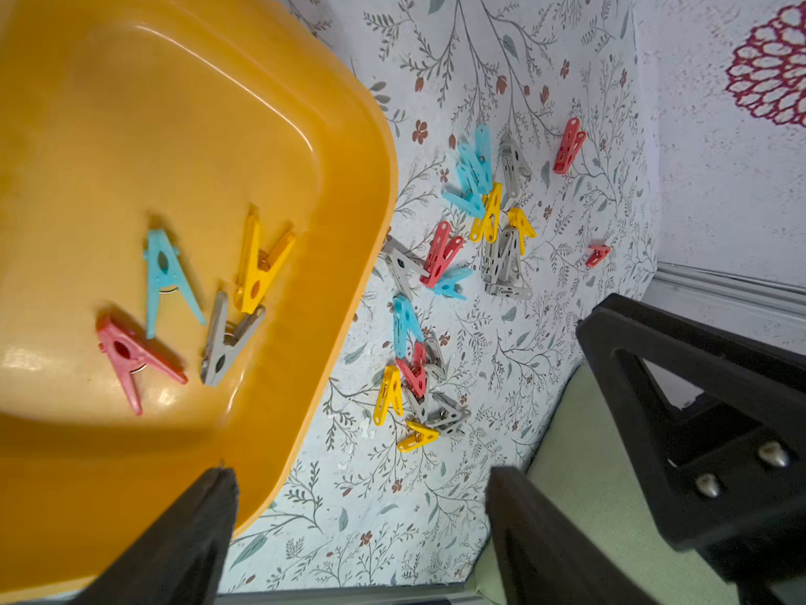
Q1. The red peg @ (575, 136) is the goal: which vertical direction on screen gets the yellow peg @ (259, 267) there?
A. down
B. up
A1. B

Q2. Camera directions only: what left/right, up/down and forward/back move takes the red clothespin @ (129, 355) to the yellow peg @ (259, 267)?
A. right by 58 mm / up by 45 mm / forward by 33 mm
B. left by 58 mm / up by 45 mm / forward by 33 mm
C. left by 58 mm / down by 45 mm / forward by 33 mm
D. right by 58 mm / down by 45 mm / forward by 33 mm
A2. A

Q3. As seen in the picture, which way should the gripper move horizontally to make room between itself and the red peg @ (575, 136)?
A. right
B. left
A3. B

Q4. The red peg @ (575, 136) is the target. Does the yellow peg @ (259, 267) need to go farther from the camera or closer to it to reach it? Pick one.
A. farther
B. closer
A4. A

